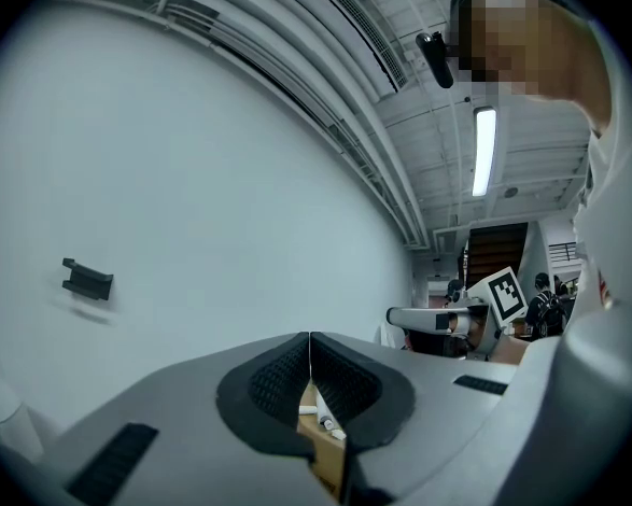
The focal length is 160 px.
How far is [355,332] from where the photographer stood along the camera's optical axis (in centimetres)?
137.4

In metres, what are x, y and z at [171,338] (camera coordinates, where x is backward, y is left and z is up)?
(-0.438, 0.540, -0.324)

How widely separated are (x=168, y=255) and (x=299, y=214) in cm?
74.1

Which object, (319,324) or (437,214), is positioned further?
(437,214)

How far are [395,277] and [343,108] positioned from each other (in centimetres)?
237.1

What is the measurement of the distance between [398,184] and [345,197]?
90.5 centimetres

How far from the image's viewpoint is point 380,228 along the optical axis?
7.061 feet

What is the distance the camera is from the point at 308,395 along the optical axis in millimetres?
711

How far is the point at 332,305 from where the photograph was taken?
115.1 centimetres

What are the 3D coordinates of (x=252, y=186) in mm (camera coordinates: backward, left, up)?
(-774, 326, 346)

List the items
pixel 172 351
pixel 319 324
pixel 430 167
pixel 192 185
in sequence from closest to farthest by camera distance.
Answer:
pixel 172 351, pixel 192 185, pixel 319 324, pixel 430 167

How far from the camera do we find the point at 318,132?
51.63 inches

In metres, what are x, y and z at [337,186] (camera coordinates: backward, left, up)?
(-1.415, -0.198, 0.601)

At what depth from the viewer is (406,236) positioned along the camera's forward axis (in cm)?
282.9

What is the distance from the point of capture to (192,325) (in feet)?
1.657

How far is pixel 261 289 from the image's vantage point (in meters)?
0.758

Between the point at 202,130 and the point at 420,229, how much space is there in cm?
317.3

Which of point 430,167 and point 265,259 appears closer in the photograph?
point 265,259

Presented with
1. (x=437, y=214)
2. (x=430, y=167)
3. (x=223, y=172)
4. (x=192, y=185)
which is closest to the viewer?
(x=192, y=185)

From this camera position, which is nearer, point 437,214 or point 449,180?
point 449,180

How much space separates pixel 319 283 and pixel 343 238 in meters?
0.495

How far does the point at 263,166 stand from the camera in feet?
2.742

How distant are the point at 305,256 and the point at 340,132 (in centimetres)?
119.8
